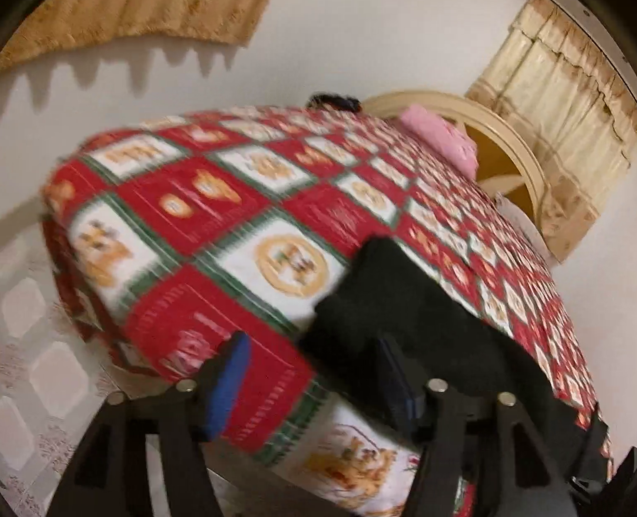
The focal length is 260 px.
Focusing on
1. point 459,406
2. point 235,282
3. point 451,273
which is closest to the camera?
point 459,406

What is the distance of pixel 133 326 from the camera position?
0.106m

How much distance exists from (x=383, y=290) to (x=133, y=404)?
15.5 centimetres

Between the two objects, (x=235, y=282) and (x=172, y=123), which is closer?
(x=235, y=282)

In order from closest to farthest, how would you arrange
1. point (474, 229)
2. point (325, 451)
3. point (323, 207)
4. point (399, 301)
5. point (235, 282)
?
point (325, 451) < point (235, 282) < point (399, 301) < point (323, 207) < point (474, 229)

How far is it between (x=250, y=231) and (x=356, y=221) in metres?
0.120

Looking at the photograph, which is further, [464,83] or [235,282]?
[464,83]

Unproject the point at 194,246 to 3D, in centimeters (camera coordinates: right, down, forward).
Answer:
(-7.9, -0.8, 14.8)

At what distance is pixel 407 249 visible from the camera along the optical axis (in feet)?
0.894

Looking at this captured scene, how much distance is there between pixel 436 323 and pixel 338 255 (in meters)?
0.095

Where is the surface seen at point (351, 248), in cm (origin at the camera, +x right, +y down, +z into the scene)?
(2.9, -0.9, 22.1)

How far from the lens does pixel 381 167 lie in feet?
1.538

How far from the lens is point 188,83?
2.861 feet

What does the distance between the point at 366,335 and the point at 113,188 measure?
0.209m

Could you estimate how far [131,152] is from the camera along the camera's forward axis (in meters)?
0.180

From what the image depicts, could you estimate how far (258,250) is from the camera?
0.558ft

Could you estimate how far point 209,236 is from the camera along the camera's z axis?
159 mm

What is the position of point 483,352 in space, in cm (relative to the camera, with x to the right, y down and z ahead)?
(14.4, 7.9, 17.6)

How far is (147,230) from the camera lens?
5.44 inches

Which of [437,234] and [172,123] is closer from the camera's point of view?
[172,123]

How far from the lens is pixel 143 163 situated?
175 millimetres

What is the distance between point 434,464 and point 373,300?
0.121m

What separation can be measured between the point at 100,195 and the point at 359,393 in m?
0.226
